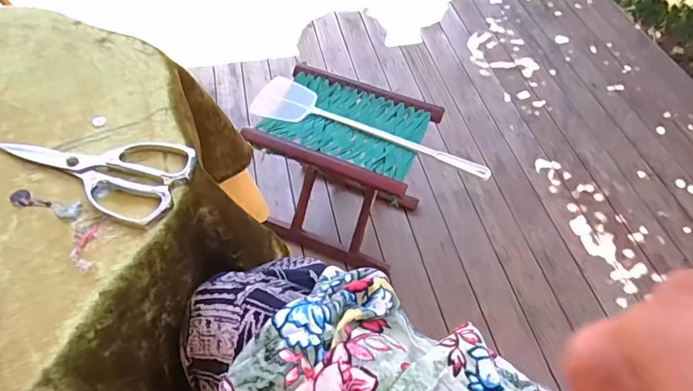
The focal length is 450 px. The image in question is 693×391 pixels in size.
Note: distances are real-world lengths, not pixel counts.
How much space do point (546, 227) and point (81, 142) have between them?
3.161 ft

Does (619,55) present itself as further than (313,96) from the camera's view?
Yes

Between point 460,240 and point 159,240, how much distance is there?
0.79 meters

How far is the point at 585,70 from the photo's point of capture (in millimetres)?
1408

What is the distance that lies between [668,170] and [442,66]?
0.68 metres

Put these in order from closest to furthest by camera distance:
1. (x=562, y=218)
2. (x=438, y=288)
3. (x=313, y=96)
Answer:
(x=313, y=96)
(x=438, y=288)
(x=562, y=218)

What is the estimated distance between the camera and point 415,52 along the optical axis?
1.43 metres

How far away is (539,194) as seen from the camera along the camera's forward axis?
1121 millimetres

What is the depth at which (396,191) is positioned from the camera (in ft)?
2.44

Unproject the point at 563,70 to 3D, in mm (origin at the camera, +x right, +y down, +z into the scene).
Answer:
(663, -382, 1398)

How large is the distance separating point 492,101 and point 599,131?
0.976 ft

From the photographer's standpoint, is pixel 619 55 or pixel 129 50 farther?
pixel 619 55

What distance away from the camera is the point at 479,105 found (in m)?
1.30

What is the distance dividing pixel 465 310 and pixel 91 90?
2.524 feet

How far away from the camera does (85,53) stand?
1.618 ft

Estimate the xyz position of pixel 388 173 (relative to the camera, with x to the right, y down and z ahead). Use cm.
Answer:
(7.1, -3.6, 77.1)

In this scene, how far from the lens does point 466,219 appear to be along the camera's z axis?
42.01 inches

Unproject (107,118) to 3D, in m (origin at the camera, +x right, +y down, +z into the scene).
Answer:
(-0.229, -0.074, 0.440)

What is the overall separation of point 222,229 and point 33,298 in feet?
0.53

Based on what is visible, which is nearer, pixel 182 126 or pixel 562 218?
pixel 182 126

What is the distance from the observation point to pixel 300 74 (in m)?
0.91

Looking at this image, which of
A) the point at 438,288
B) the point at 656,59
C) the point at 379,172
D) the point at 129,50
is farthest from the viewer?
the point at 656,59

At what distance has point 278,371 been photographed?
324mm
